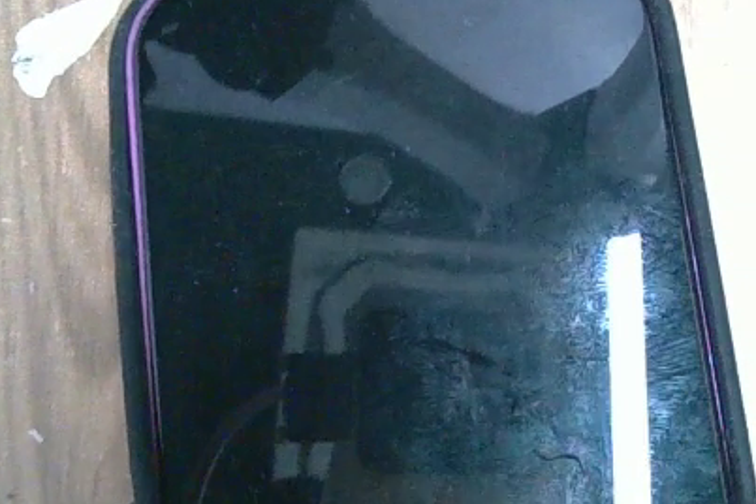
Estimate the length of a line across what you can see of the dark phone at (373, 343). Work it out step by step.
True span ~ 8.8 cm
Opposite edges: (136, 357), (722, 324)
Span in pixels = sqrt((722 - 136)**2 + (357 - 324)**2) = 587 px
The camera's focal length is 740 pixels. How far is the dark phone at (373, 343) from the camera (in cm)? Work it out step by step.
Depth = focal length * true span / span in pixels = 740 * 8.8 / 587 = 11.1 cm
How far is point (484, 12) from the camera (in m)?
0.11
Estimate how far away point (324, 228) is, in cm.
11.0
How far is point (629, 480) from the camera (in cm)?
10.7
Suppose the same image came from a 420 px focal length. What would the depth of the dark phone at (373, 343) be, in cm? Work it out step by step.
Depth = focal length * true span / span in pixels = 420 * 8.8 / 587 = 6.3 cm
